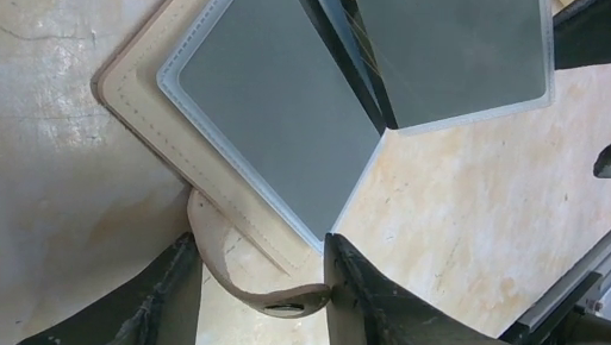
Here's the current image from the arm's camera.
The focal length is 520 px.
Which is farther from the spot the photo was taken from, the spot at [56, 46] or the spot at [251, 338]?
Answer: The spot at [251, 338].
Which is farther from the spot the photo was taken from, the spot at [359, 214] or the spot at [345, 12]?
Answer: The spot at [359, 214].
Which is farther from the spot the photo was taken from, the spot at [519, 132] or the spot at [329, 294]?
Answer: The spot at [519, 132].
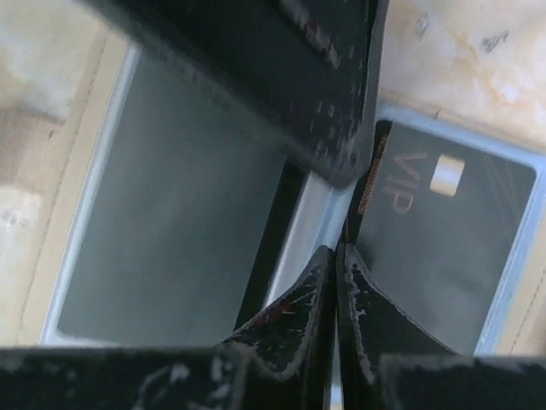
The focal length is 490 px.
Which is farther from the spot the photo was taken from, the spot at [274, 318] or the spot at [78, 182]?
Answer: The spot at [78, 182].
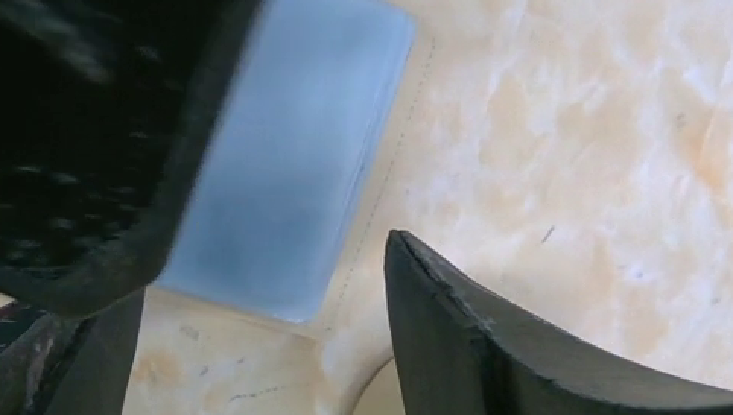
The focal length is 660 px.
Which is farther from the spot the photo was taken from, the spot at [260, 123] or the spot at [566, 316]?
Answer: The spot at [566, 316].
